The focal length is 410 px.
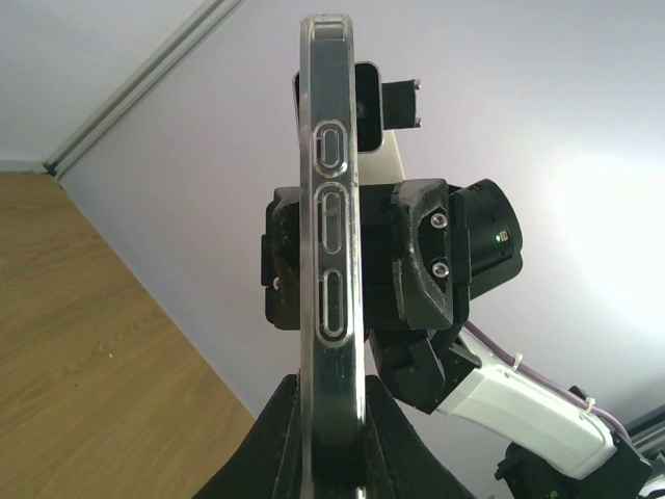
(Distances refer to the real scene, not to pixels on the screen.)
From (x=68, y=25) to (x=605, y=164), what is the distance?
2.585ft

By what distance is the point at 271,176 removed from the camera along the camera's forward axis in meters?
0.701

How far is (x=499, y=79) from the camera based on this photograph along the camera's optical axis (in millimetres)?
637

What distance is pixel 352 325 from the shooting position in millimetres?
69

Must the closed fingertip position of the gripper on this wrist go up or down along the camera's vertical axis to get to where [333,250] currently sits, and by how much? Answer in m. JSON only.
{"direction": "up", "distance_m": 0.035}

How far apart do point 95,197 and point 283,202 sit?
0.672 m

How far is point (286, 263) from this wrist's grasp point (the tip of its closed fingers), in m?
0.108

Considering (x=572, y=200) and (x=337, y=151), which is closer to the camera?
(x=337, y=151)

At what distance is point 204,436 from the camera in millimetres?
593

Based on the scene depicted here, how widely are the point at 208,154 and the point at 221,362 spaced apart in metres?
0.386

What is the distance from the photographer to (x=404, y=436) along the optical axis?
64 mm

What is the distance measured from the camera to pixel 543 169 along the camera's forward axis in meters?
0.657

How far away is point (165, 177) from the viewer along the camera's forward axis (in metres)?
0.717

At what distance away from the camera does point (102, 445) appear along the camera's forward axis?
0.455 metres

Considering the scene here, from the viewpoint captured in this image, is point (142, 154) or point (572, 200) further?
point (142, 154)

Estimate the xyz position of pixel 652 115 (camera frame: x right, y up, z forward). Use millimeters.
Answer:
(498, 214, 626)

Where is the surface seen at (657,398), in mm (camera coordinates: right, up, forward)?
(574, -255, 710)

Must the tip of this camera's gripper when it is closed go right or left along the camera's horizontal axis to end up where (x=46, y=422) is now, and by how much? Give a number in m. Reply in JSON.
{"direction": "left", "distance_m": 0.298}

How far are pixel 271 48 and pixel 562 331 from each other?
686 mm

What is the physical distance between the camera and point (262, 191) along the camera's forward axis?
2.322ft

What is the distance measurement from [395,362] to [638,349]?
65.9 centimetres

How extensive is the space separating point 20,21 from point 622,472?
0.765 meters

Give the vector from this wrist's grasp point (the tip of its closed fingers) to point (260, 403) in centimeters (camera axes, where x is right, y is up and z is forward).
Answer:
(-13.8, -25.6, 69.2)

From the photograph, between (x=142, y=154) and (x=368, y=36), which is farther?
(x=142, y=154)

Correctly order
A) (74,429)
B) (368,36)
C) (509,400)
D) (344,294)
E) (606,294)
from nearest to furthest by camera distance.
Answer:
1. (344,294)
2. (509,400)
3. (74,429)
4. (368,36)
5. (606,294)

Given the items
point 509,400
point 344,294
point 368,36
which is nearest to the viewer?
point 344,294

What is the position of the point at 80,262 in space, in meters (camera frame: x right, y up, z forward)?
(-0.376, -0.013, 0.607)
